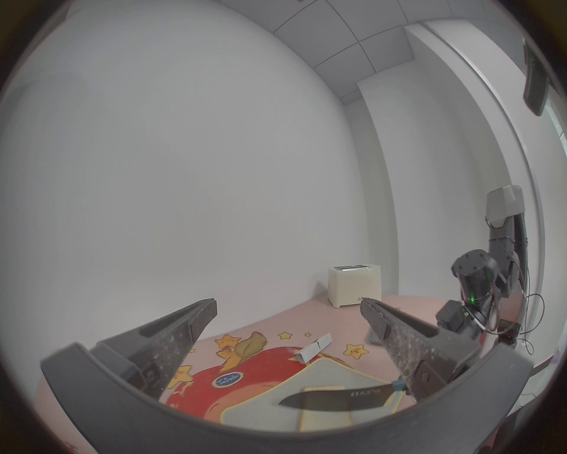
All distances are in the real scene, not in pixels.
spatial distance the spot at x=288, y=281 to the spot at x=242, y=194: 38.5 cm.
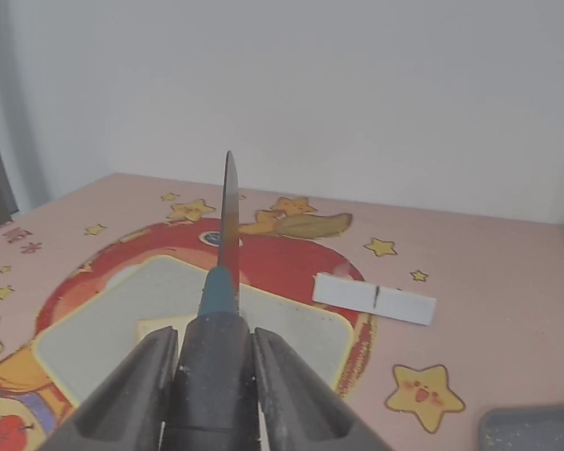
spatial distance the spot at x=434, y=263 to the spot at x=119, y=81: 68.7 cm.
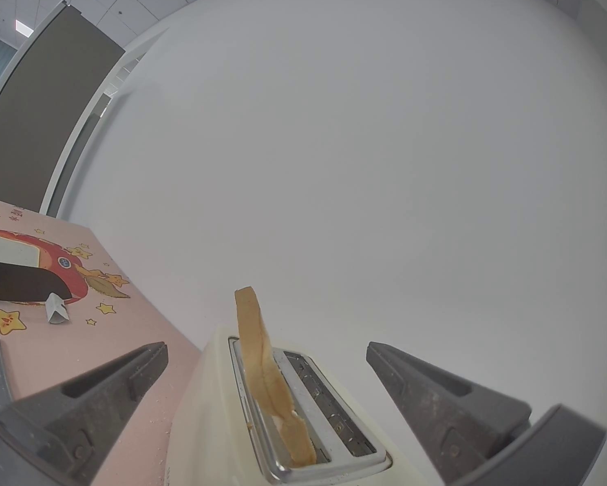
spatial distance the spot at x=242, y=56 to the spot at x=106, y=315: 85.2 cm.
